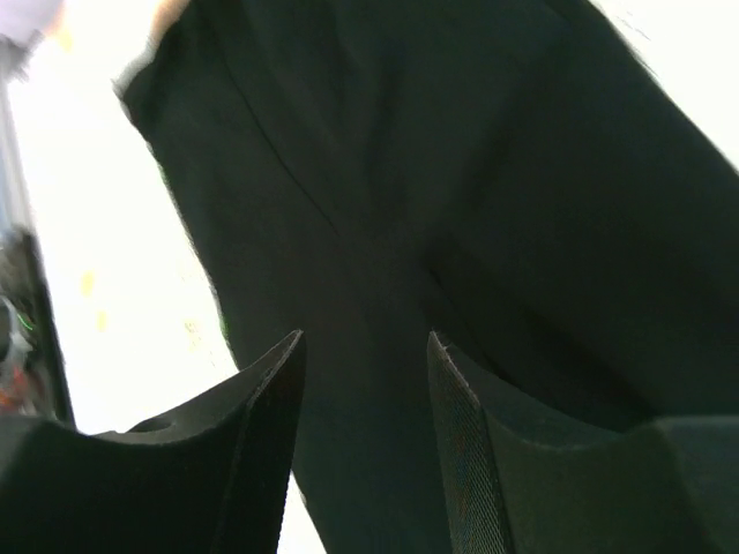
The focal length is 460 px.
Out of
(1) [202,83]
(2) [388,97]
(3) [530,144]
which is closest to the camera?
(3) [530,144]

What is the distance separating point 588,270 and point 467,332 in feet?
0.182

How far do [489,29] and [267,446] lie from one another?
20.0 centimetres

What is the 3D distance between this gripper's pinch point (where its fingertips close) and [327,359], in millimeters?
93

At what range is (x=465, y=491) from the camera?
89 millimetres

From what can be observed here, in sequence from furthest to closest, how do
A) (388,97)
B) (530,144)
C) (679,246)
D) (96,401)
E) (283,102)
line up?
(96,401)
(283,102)
(388,97)
(530,144)
(679,246)

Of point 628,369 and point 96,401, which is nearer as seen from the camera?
point 628,369

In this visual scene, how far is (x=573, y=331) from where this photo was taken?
17.8cm

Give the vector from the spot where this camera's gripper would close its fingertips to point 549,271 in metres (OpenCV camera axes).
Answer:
(0.074, -0.023, 0.034)

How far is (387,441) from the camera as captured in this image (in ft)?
0.712

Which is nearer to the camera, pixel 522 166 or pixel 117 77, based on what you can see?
pixel 522 166

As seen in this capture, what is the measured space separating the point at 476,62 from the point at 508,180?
0.194ft

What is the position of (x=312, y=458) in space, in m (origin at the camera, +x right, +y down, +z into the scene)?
(-0.030, 0.094, 0.240)

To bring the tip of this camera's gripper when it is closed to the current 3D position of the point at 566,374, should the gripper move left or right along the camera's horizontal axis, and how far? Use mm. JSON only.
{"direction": "right", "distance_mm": 79}

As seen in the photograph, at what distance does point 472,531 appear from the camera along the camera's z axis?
0.084 m

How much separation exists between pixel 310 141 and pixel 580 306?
156 millimetres

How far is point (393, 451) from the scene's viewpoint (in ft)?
0.707

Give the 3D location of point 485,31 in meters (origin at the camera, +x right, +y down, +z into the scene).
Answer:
(0.053, -0.114, 0.205)

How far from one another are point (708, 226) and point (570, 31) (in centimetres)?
9.6

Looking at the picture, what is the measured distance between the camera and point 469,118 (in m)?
0.206

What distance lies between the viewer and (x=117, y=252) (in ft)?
1.153

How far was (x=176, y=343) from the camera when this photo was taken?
0.309 meters

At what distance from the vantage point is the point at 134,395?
32.9 cm

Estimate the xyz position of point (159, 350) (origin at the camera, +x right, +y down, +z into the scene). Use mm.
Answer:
(-148, 48, 318)

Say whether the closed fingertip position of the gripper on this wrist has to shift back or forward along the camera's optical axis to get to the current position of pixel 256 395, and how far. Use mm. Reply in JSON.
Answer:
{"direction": "back", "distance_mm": 58}

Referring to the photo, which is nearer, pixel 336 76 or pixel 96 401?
pixel 336 76

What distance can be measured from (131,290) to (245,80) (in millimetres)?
179
